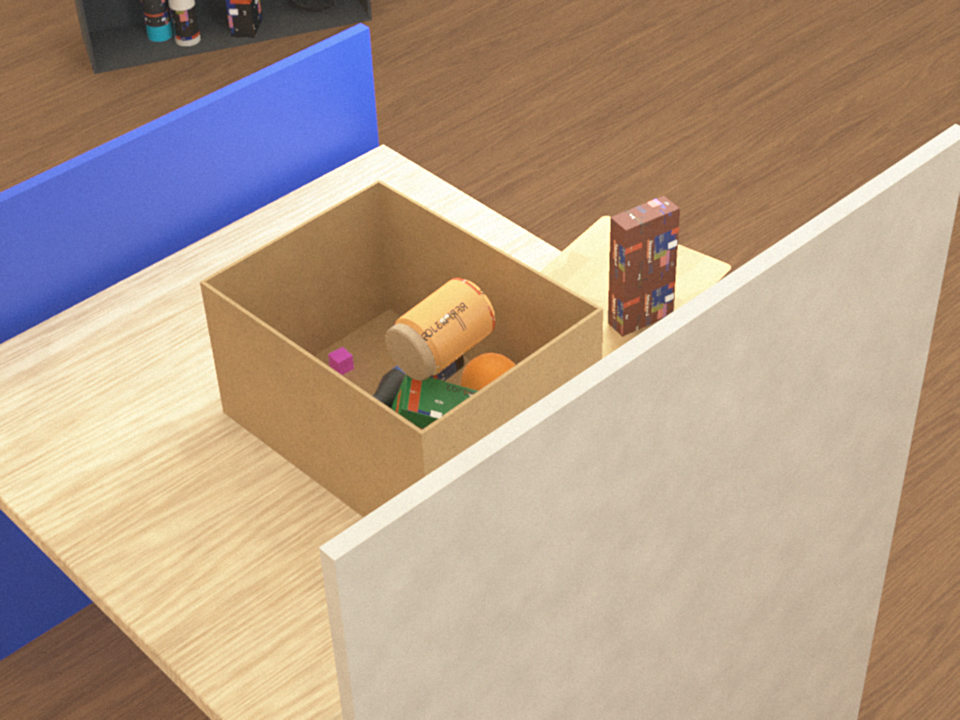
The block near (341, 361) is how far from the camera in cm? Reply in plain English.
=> Seen from the camera, the block near (341, 361) lies at a depth of 221 cm.
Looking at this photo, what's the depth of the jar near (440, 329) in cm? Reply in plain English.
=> In this image, the depth of the jar near (440, 329) is roughly 195 cm.
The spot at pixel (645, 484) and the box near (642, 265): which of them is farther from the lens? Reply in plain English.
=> Looking at the spot at pixel (645, 484) and the box near (642, 265), the one further back is the box near (642, 265).
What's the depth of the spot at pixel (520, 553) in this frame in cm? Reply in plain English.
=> The distance between the camera and the spot at pixel (520, 553) comes out to 153 cm.
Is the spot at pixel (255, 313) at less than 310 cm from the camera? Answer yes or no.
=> yes
